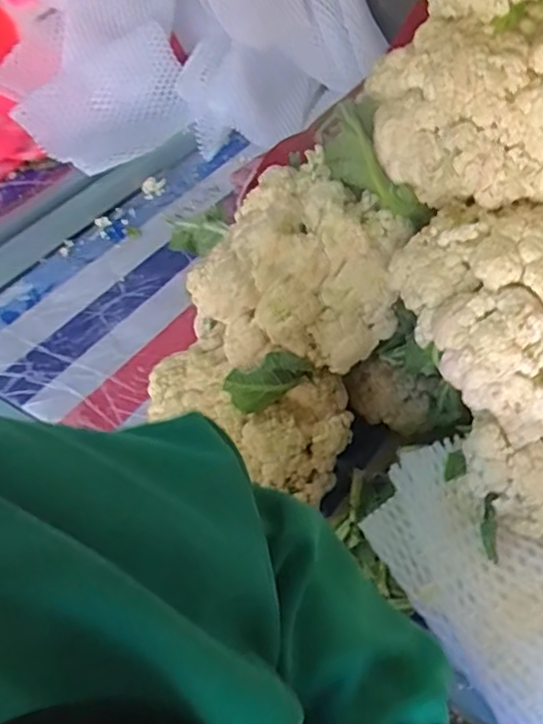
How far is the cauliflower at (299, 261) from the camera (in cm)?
53.1
